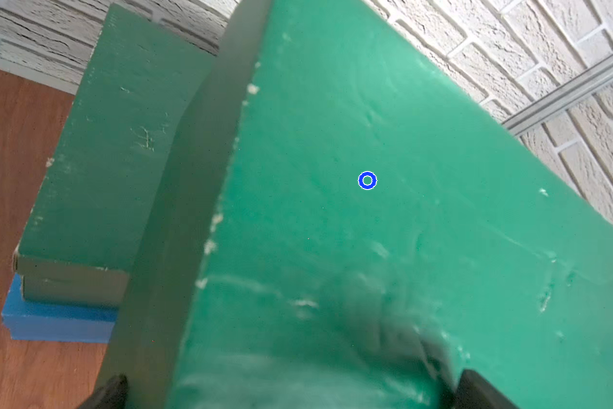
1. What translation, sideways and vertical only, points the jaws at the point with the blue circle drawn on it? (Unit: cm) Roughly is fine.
The move is 2 cm to the right and 5 cm up.
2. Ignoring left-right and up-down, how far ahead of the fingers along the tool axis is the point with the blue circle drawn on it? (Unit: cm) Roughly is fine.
The point with the blue circle drawn on it: 2 cm.
